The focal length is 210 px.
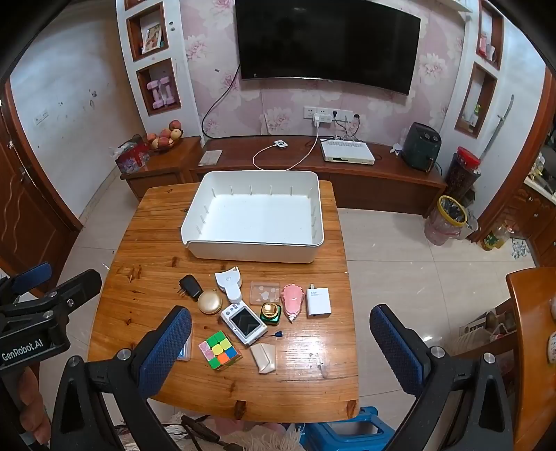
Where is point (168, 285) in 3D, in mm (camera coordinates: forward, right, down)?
(446, -263, 93)

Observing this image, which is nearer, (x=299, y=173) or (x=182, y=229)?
(x=182, y=229)

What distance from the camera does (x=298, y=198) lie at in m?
0.593

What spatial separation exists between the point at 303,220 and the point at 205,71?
1224mm

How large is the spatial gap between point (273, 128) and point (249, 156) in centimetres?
32.2

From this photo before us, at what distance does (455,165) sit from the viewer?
1.033m

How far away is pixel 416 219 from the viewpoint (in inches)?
54.68

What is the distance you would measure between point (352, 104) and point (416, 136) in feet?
1.517

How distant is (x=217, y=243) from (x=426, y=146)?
1344 mm

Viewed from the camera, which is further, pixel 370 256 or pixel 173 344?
pixel 370 256

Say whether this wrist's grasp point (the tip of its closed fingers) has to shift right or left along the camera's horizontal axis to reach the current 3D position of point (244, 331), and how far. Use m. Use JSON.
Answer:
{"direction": "left", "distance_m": 0.068}

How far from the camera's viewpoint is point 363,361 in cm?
88.8

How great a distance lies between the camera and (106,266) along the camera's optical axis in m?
1.201

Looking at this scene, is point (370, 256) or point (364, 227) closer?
point (370, 256)

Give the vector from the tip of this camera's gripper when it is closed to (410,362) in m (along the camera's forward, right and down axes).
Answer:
(-0.061, 0.053, 0.013)

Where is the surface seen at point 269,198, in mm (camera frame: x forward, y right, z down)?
(592, -32, -131)

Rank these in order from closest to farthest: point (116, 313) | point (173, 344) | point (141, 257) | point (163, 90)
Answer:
point (173, 344)
point (116, 313)
point (141, 257)
point (163, 90)

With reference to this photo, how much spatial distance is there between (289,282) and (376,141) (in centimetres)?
138.8

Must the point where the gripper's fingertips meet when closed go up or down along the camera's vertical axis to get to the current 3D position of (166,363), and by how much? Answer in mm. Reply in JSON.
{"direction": "down", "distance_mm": 20}

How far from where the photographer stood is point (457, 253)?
1206 millimetres

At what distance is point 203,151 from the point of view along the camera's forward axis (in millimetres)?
1299

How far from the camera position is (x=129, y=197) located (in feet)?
5.329

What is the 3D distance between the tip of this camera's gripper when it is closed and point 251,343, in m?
0.282

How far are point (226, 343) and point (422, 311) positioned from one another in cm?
114.9

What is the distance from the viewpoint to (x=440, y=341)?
884 mm

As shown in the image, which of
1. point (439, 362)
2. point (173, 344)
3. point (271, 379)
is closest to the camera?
point (439, 362)

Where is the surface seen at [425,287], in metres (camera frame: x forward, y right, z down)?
(1.080, 0.882, 0.259)
